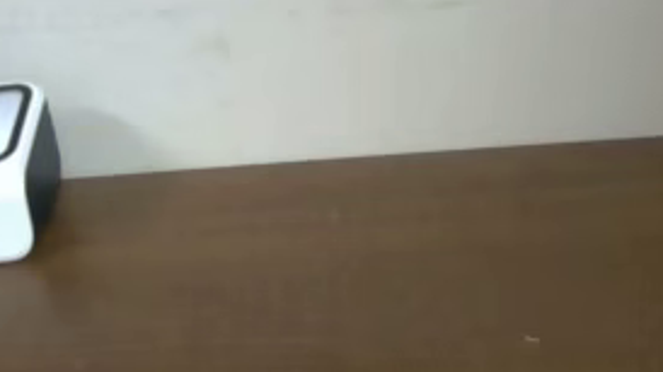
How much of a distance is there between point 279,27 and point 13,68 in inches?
8.25

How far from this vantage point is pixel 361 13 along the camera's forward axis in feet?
1.951

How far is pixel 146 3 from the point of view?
589mm

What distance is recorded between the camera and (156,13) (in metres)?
0.592

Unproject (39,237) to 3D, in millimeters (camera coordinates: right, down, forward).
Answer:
(-209, 37, 552)

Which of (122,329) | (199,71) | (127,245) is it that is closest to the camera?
(122,329)

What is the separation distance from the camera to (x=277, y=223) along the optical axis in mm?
545

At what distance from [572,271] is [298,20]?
10.78 inches

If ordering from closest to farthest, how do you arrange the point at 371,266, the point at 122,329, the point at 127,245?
the point at 122,329 < the point at 371,266 < the point at 127,245

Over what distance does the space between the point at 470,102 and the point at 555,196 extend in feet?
0.370

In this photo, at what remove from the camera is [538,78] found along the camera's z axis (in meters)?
0.617

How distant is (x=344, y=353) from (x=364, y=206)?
0.557ft

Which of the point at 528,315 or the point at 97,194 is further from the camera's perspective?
the point at 97,194

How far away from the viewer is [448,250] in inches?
19.54

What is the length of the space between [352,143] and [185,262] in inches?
7.50

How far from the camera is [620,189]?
1.826ft

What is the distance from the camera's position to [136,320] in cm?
44.9

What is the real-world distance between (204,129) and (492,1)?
0.240 meters

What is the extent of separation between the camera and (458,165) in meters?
0.610

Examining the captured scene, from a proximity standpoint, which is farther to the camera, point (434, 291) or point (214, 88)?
point (214, 88)

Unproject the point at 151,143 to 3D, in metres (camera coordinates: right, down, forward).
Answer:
(-0.146, -0.034, 0.635)

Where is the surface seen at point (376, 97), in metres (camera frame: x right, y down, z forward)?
(0.034, -0.068, 0.622)

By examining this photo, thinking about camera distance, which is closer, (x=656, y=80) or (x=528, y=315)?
(x=528, y=315)
